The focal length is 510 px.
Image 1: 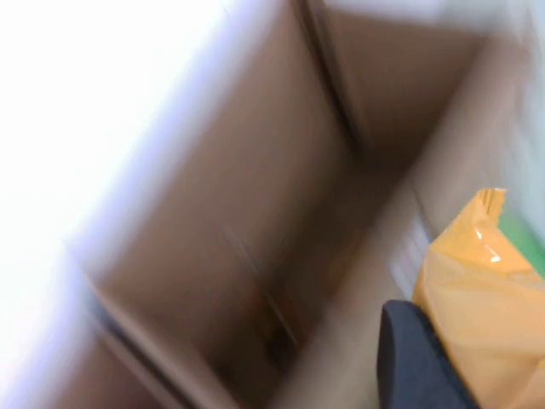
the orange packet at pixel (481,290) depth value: 0.091 metres
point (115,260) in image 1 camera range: 0.385 metres
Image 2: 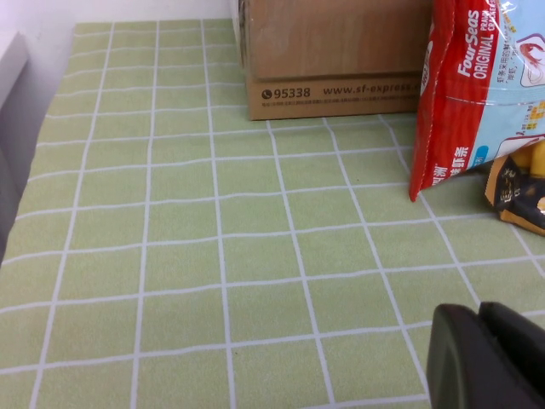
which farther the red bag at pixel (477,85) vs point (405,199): point (405,199)
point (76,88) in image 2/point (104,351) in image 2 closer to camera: point (104,351) in image 2
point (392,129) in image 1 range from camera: 0.513 metres
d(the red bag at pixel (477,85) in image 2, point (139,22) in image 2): 0.407 metres
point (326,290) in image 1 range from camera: 0.504 metres
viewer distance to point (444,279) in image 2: 0.313 metres
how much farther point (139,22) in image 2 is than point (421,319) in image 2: 0.290 metres
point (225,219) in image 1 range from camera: 0.443 metres
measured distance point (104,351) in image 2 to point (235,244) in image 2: 0.102 metres
